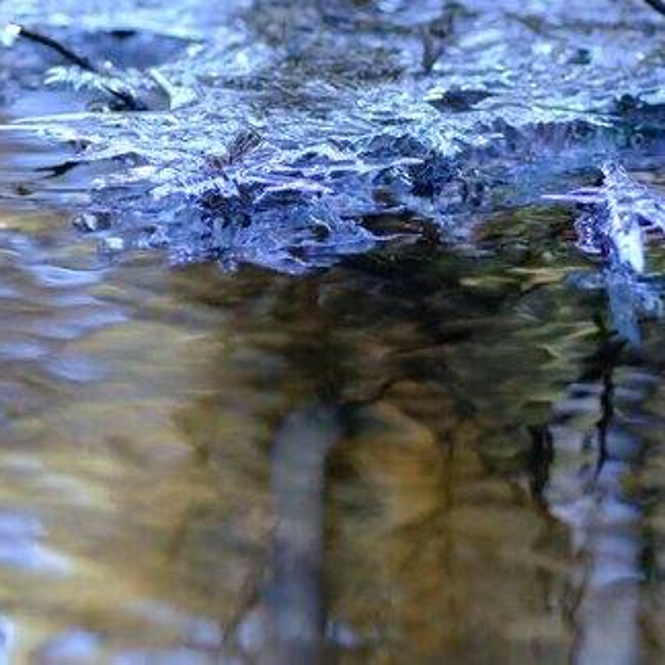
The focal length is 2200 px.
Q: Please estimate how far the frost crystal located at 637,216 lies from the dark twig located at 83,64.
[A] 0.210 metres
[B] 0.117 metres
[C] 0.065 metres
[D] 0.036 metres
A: [A]
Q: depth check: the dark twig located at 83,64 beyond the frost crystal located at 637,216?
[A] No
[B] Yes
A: [B]
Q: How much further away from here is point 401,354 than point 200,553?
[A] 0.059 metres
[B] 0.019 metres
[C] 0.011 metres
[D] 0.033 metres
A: [A]
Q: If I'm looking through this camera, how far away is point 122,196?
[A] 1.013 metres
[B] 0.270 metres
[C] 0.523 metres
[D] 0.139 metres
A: [C]
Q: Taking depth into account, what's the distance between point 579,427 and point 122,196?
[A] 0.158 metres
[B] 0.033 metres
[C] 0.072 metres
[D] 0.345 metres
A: [A]
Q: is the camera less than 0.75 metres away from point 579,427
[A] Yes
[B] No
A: [A]
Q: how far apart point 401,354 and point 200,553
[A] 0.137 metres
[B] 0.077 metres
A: [B]
